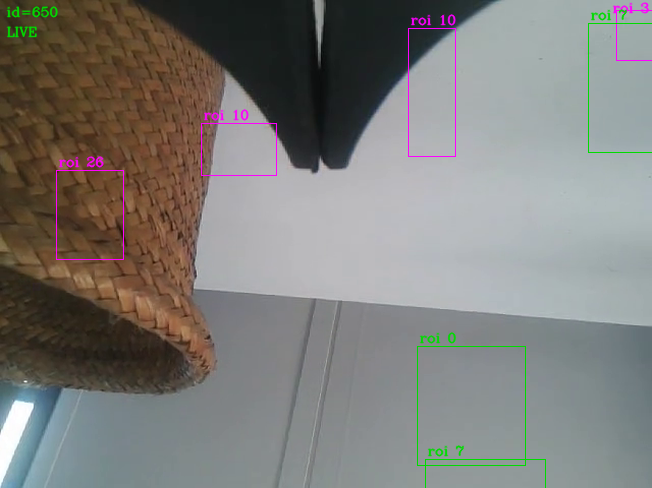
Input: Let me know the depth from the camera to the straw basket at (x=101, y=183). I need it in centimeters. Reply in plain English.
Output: 19.2 centimetres from the camera.
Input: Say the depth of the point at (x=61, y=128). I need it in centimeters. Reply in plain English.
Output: Around 18.4 centimetres.
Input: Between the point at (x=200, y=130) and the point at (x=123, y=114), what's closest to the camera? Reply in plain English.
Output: The point at (x=123, y=114), I think.
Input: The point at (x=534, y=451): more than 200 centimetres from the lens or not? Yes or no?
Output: No.
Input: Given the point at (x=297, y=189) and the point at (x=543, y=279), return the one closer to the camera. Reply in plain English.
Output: I'd say the point at (x=297, y=189).
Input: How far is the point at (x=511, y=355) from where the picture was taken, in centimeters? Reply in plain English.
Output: Estimated at 109.7 centimetres.
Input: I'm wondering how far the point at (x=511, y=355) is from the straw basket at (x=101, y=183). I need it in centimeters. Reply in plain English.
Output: My estimate is 105.1 centimetres.
